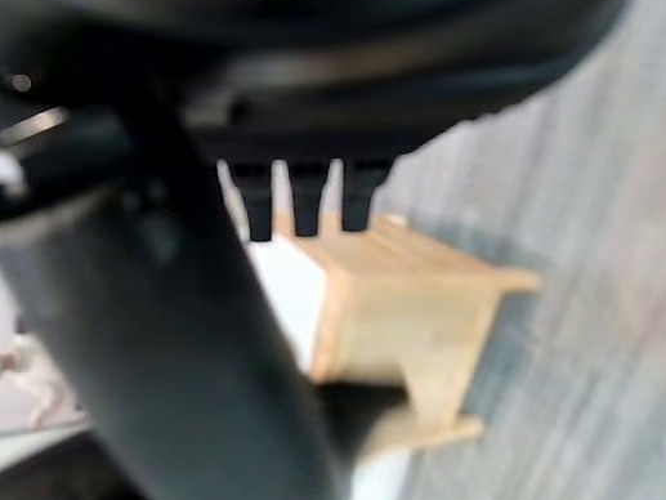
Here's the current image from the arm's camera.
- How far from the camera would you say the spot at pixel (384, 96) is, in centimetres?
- Looks like 6.6 centimetres.
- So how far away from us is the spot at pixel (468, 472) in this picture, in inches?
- I'd say 36.3 inches.
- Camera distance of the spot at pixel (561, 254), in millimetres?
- It's roughly 729 millimetres from the lens.
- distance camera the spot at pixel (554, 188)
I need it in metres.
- Its depth is about 0.726 metres.
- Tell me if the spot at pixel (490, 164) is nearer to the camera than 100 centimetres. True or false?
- true
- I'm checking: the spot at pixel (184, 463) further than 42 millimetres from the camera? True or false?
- true
